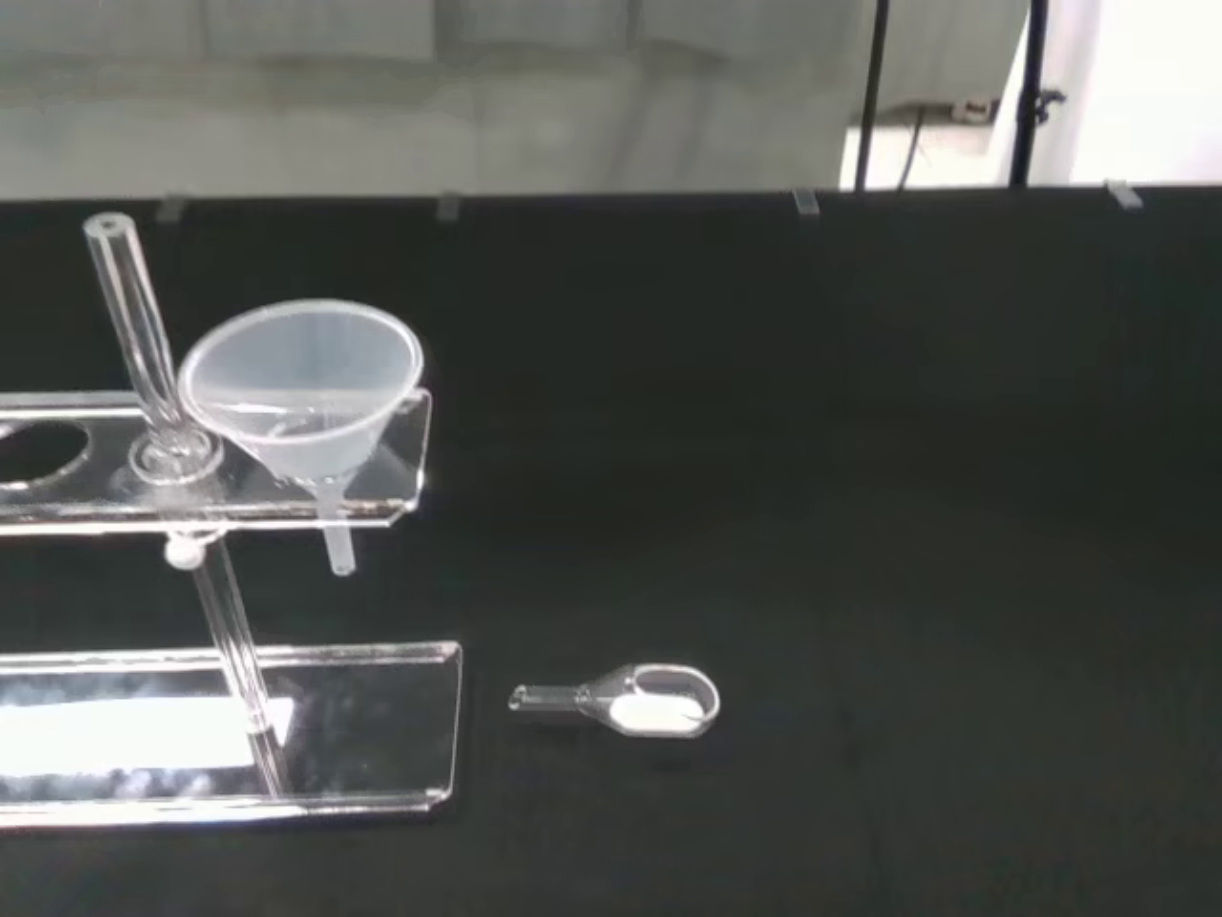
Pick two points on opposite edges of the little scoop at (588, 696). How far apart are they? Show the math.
Real size ≈ 10.6 cm
Edge pixels: (512, 694), (719, 702)
Size in pixels = √((719 - 512)² + (702 - 694)²) = 207 px
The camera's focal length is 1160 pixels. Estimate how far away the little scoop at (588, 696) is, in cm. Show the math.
Distance from the camera = focal length × real size / size in pixels = 1160 × 10.6 / 207 = 59.4 cm
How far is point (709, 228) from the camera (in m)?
0.989
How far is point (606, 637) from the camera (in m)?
0.640
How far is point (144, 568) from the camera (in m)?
0.675
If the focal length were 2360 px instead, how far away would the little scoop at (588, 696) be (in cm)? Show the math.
Distance from the camera = focal length × real size / size in pixels = 2360 × 10.6 / 207 = 120.9 cm
